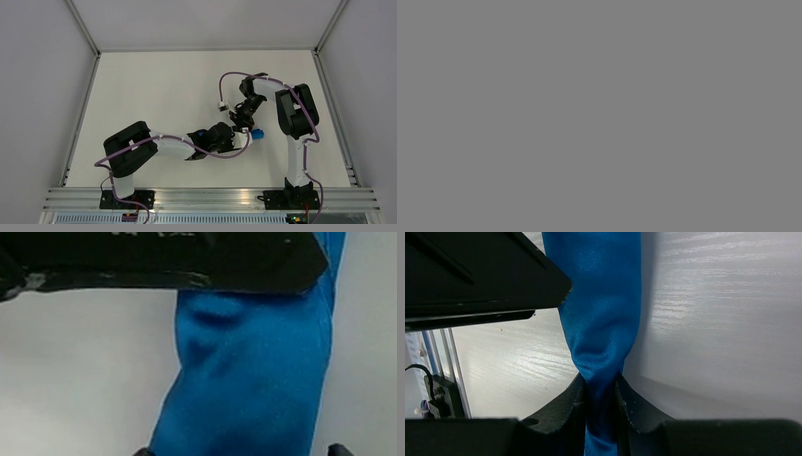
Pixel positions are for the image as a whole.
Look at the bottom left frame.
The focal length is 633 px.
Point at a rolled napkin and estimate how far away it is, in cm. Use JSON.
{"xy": [251, 379], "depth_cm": 16.3}
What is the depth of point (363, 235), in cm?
17.6
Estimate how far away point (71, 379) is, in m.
0.213
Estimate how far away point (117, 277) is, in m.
0.127
